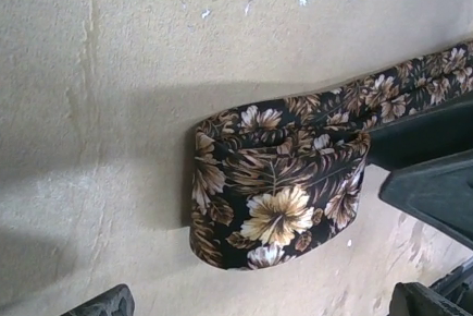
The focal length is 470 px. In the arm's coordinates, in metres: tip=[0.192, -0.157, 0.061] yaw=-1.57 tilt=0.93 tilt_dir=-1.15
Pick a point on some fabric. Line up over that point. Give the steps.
Fabric: at (279, 147)
Spot straight below the gripper: (200, 256)
Error right in the picture ≈ 0.036 m
Error up in the picture ≈ 0.032 m
Picture right, in the arm's axes = (cos(yaw), sin(yaw)) = (cos(-1.57), sin(-1.57)) = (0.001, -1.000)
Picture up, in the arm's axes = (-sin(yaw), cos(yaw)) = (1.000, 0.001)
Move = error right · picture right + error up · picture up = 0.036 · (0.001, -1.000) + 0.032 · (1.000, 0.001) = (0.032, -0.036) m
Goal = tip + move = (0.192, -0.157) + (0.032, -0.036) = (0.224, -0.193) m
Length of the move = √(0.032² + (-0.036)²) = 0.048 m
Lined up already (within 0.02 m)? 0.048 ≥ 0.02, so no
